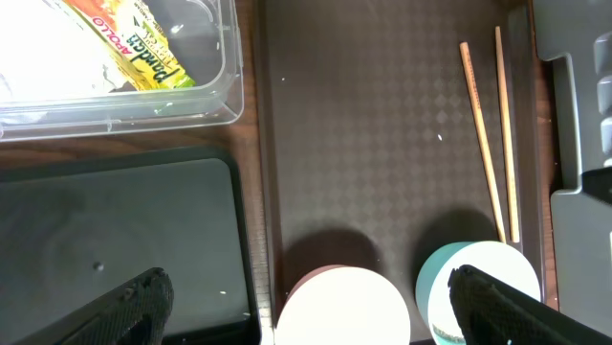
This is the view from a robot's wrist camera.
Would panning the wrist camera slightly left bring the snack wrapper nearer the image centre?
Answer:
yes
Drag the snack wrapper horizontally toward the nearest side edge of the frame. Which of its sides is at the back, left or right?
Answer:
right
